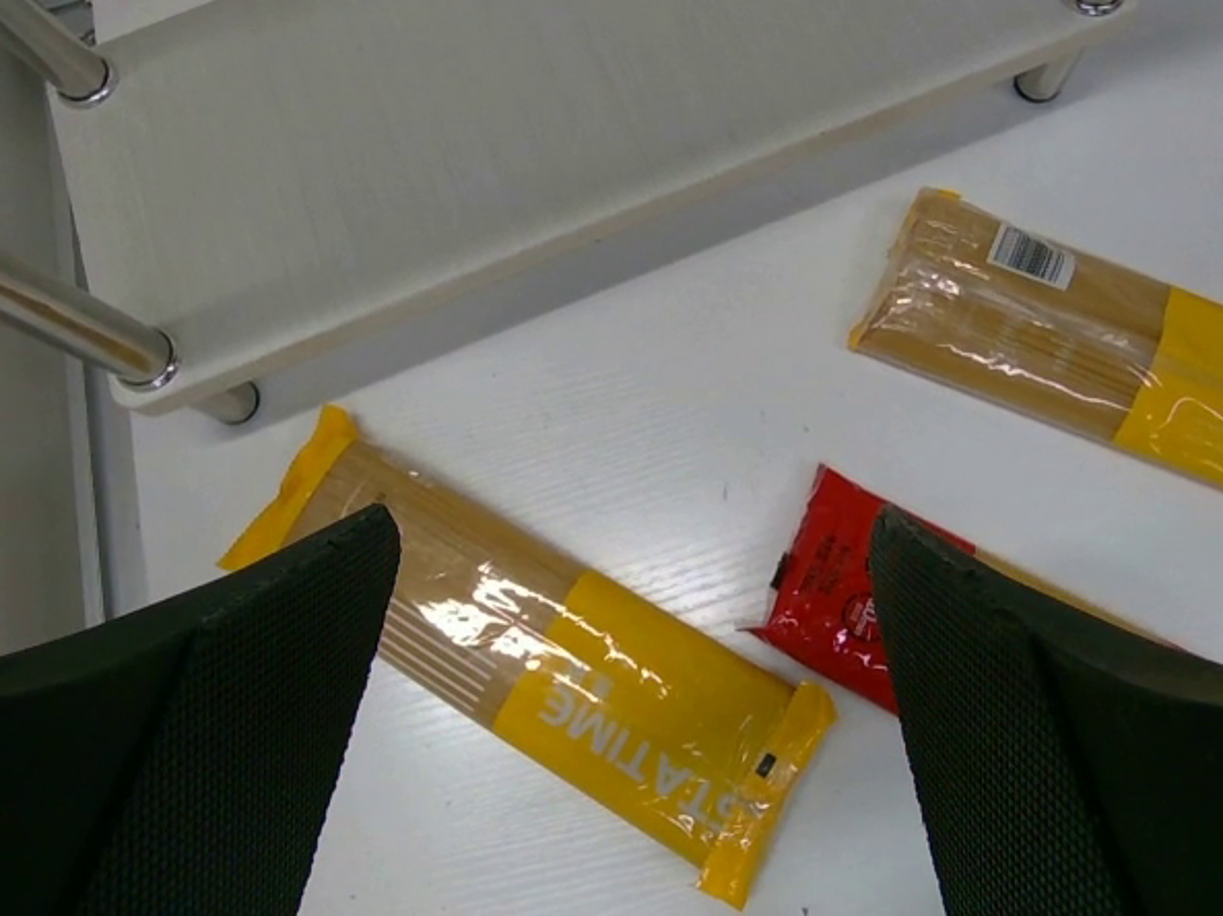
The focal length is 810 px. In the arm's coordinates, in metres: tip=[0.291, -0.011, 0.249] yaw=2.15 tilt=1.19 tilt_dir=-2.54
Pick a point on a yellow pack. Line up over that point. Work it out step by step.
Yellow pack: at (555, 679)
Where the gripper would land: (684, 618)
Error right in the image ≈ -0.056 m
Error up in the image ≈ -0.028 m
Image right, in the arm's axes = (cos(yaw), sin(yaw)) = (cos(2.15), sin(2.15)) = (-0.547, 0.837)
Image up, in the arm's axes = (-sin(yaw), cos(yaw)) = (-0.837, -0.547)
Move = error right * image right + error up * image up = -0.056 * (-0.547, 0.837) + (-0.028) * (-0.837, -0.547) = (0.054, -0.032) m
Goal = tip + move = (0.291, -0.011) + (0.054, -0.032) = (0.345, -0.043) m
Length of the move = sqrt(0.054^2 + (-0.032)^2) = 0.063 m
Lined up before the move (within 0.02 m)? 0.063 >= 0.02, so no
